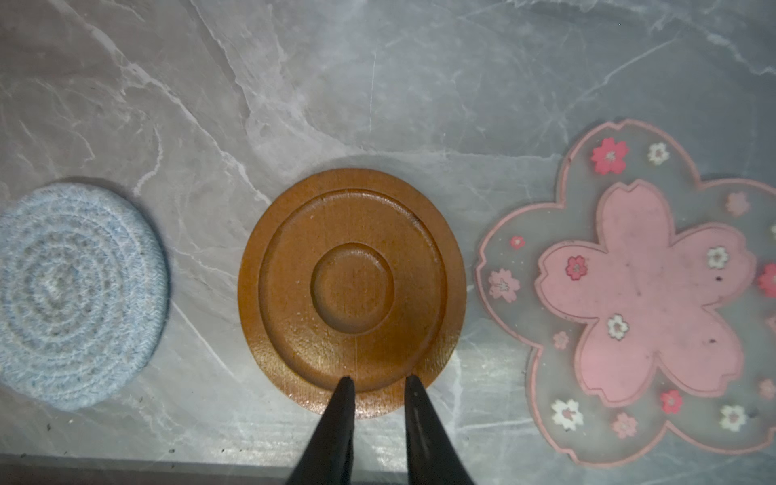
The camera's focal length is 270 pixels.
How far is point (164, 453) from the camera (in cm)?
13.9
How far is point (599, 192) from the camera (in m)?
0.136
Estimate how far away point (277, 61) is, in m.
0.148
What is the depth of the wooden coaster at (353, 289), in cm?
12.9
